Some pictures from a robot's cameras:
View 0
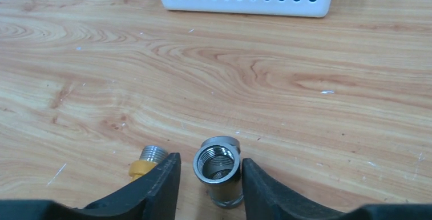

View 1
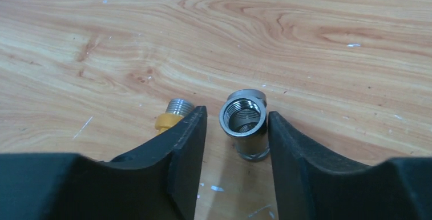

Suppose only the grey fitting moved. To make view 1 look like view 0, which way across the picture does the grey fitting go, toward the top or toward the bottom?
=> toward the bottom
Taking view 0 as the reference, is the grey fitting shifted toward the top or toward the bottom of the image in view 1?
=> toward the top
